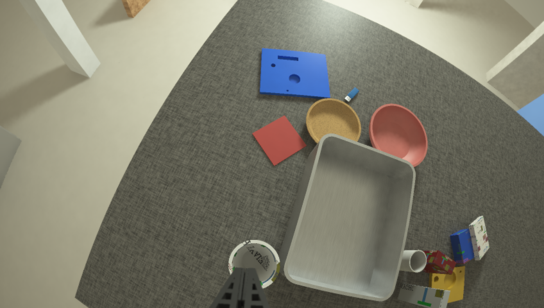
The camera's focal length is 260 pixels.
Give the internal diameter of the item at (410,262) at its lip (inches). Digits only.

1.5

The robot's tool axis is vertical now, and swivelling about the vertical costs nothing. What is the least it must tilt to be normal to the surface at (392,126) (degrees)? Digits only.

0

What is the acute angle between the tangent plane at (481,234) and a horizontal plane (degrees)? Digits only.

21

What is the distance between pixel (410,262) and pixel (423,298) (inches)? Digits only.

3.6

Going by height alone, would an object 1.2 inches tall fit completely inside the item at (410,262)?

yes

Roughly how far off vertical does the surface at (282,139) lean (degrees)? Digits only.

90

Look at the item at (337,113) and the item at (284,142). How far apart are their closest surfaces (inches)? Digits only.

0.7

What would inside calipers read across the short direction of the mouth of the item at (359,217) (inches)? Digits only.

7.3

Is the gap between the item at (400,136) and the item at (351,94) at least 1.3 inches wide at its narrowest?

yes

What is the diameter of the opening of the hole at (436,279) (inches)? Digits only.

0.6

